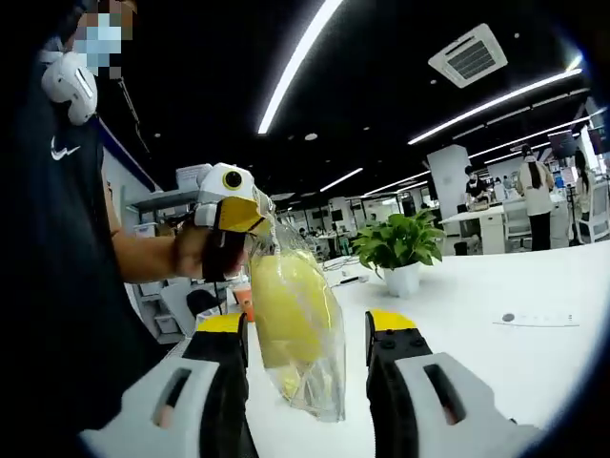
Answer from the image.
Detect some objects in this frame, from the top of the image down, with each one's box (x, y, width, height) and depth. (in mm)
1. white storage box: [175, 165, 28, 25], 2036 mm
2. grey metal shelf: [126, 189, 72, 24], 1939 mm
3. green potted plant: [353, 209, 92, 89], 599 mm
4. white storage box: [133, 222, 24, 16], 1719 mm
5. white storage box: [139, 281, 24, 15], 1730 mm
6. white chair: [160, 281, 35, 56], 1097 mm
7. orange container: [233, 284, 21, 39], 755 mm
8. white storage box: [154, 314, 25, 20], 1791 mm
9. grey metal shelf: [157, 332, 28, 12], 1763 mm

